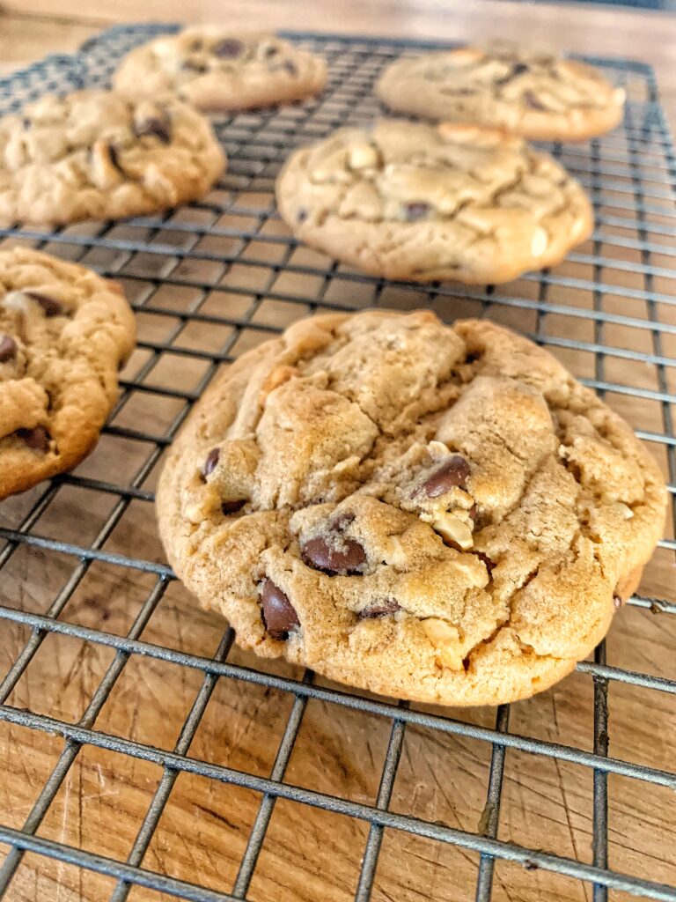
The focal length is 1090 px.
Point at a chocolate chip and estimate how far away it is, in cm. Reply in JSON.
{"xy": [276, 610], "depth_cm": 17.3}
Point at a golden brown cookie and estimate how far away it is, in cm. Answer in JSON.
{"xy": [409, 505], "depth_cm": 18.1}
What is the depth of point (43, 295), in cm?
22.6
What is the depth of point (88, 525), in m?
0.22
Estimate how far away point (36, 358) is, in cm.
21.5
